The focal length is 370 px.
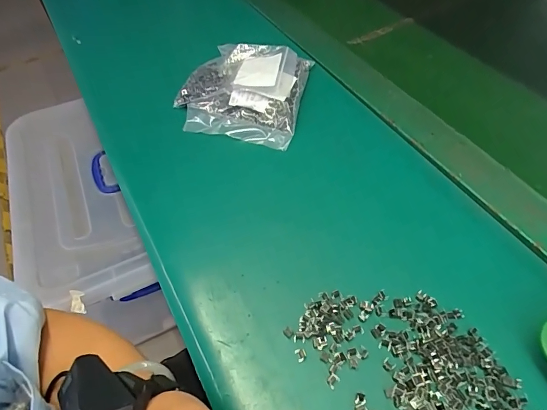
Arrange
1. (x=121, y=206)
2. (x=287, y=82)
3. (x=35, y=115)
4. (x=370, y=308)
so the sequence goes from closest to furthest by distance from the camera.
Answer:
(x=370, y=308) → (x=287, y=82) → (x=121, y=206) → (x=35, y=115)

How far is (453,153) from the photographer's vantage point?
1.296 ft

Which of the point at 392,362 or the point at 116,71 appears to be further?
the point at 116,71

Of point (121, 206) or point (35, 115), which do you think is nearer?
point (121, 206)

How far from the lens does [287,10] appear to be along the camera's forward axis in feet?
3.114

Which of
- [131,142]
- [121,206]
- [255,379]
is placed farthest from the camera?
[131,142]

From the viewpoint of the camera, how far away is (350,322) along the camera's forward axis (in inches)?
11.82

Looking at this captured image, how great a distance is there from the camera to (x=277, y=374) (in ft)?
0.898

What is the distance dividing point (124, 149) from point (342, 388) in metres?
1.111

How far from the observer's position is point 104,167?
91.1 cm

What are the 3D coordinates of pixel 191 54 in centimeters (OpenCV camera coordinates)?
(-18.8, -34.3, 84.9)

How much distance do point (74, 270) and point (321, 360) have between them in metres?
0.629

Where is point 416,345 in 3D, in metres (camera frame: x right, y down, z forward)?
(0.109, 0.107, 0.284)

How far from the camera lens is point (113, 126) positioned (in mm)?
1099

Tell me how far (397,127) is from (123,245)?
591 millimetres

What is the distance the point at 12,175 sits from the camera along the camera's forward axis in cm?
98.3

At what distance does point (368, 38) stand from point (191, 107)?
29.3cm

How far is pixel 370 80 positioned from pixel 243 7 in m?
0.309

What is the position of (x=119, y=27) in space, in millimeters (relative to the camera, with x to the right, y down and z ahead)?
(-331, -381, 799)

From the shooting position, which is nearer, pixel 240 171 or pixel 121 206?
pixel 240 171

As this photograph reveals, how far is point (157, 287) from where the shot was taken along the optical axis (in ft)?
2.594

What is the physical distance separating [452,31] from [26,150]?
3.593 ft

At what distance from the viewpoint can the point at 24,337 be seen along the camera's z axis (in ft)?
0.855
